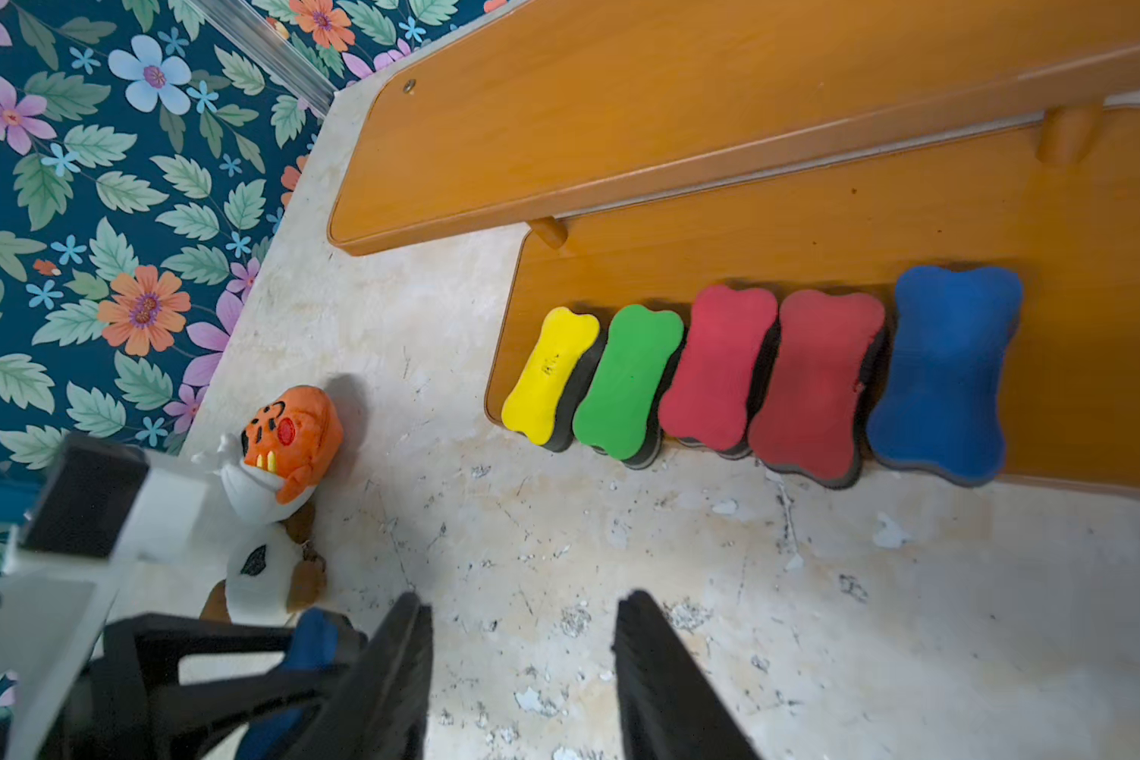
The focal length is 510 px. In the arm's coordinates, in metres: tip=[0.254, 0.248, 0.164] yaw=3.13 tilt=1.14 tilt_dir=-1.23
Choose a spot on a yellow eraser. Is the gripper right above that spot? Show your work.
Yellow eraser: pixel (567, 331)
Going straight down, the gripper lands at: (743, 647)
Gap right in the image ≈ -0.052 m
Gap up in the image ≈ 0.138 m
Image right, in the arm's axes = (cos(yaw), sin(yaw)) = (cos(3.13), sin(3.13)) = (-1.000, 0.012)
Image up, in the arm's axes = (-sin(yaw), cos(yaw)) = (-0.012, -1.000)
Move = gap right * image right + gap up * image up = -0.052 * (-1.000, 0.012) + 0.138 * (-0.012, -1.000) = (0.050, -0.139) m
Goal = tip + move = (0.254, 0.248) + (0.050, -0.139) = (0.304, 0.109) m
Distance to move = sqrt(0.050^2 + (-0.139)^2) = 0.148 m
Lined up (within 0.02 m)? 0.148 >= 0.02, so no
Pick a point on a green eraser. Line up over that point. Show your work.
Green eraser: pixel (617, 426)
Going straight down, the gripper lands at: (743, 647)
Gap right in the image ≈ -0.029 m
Gap up in the image ≈ 0.083 m
Image right, in the arm's axes = (cos(yaw), sin(yaw)) = (cos(3.13), sin(3.13)) = (-1.000, 0.012)
Image up, in the arm's axes = (-sin(yaw), cos(yaw)) = (-0.012, -1.000)
Move = gap right * image right + gap up * image up = -0.029 * (-1.000, 0.012) + 0.083 * (-0.012, -1.000) = (0.028, -0.083) m
Goal = tip + move = (0.254, 0.248) + (0.028, -0.083) = (0.282, 0.165) m
Distance to move = sqrt(0.028^2 + (-0.083)^2) = 0.088 m
Already lined up (within 0.02 m)? 0.088 >= 0.02, so no
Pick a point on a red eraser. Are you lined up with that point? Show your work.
Red eraser: pixel (704, 404)
Going straight down, the gripper lands at: (743, 647)
Gap right in the image ≈ 0.011 m, after correcting for the viewing angle (in raw pixels, the point is left of the landing spot)
Gap up in the image ≈ 0.083 m
Image right, in the arm's axes = (cos(yaw), sin(yaw)) = (cos(3.13), sin(3.13)) = (-1.000, 0.012)
Image up, in the arm's axes = (-sin(yaw), cos(yaw)) = (-0.012, -1.000)
Move = gap right * image right + gap up * image up = 0.011 * (-1.000, 0.012) + 0.083 * (-0.012, -1.000) = (-0.012, -0.083) m
Goal = tip + move = (0.254, 0.248) + (-0.012, -0.083) = (0.242, 0.165) m
Distance to move = sqrt((-0.012)^2 + (-0.083)^2) = 0.084 m
Lined up (within 0.02 m)? 0.084 >= 0.02, so no
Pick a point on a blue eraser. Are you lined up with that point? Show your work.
Blue eraser: pixel (936, 413)
Going straight down, the gripper lands at: (743, 647)
Gap right in the image ≈ 0.084 m
Gap up in the image ≈ 0.062 m
Image right, in the arm's axes = (cos(yaw), sin(yaw)) = (cos(3.13), sin(3.13)) = (-1.000, 0.012)
Image up, in the arm's axes = (-sin(yaw), cos(yaw)) = (-0.012, -1.000)
Move = gap right * image right + gap up * image up = 0.084 * (-1.000, 0.012) + 0.062 * (-0.012, -1.000) = (-0.085, -0.061) m
Goal = tip + move = (0.254, 0.248) + (-0.085, -0.061) = (0.169, 0.187) m
Distance to move = sqrt((-0.085)^2 + (-0.061)^2) = 0.105 m
Lined up (within 0.02 m)? 0.105 >= 0.02, so no
